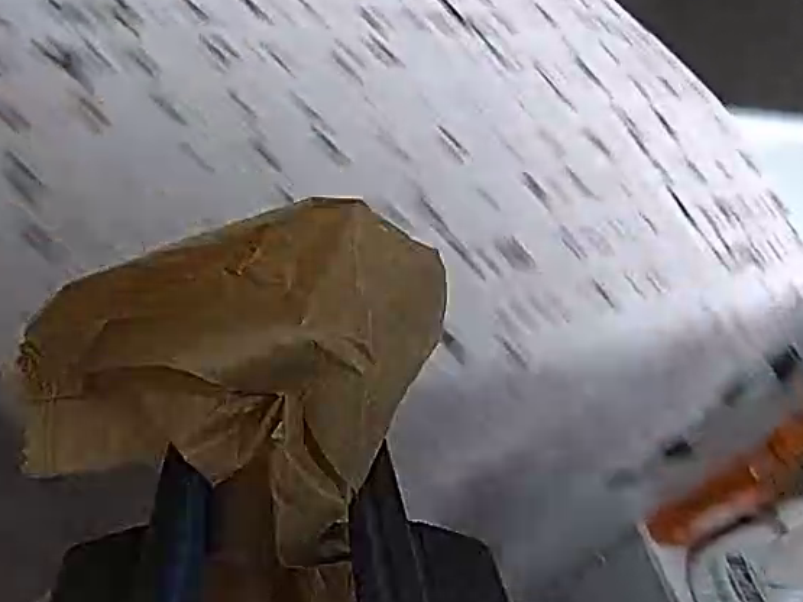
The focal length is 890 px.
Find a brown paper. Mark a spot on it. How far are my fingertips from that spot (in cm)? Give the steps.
Where the fingertips would meet: at (268, 475), depth ≈ 13.1 cm
Brown paper: at (266, 350), depth ≈ 11.0 cm
Forward = object depth − fingertip depth = 11.0 − 13.1 = -2.1 cm
Right of the fingertips ≈ 0.0 cm
Down from the fingertips ≈ -2.1 cm
Distance = √(forward² + right² + down²) = √((-2.1)² + 0.0² + (-2.1)²) = 3.0 cm
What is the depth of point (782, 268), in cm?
29.9
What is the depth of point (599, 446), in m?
0.330
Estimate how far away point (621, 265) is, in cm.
26.1
